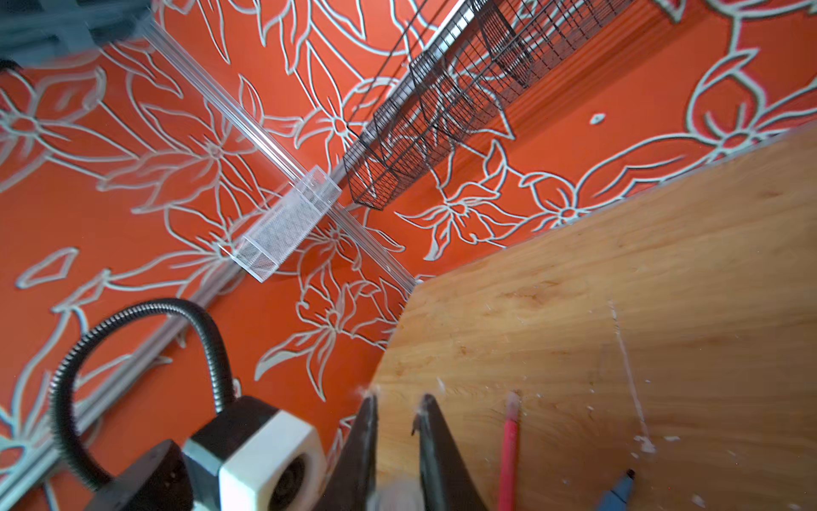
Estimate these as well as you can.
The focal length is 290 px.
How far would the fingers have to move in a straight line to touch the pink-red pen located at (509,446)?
About 0.339 metres
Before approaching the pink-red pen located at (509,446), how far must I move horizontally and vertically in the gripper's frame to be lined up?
Right 0.137 metres, down 0.273 metres
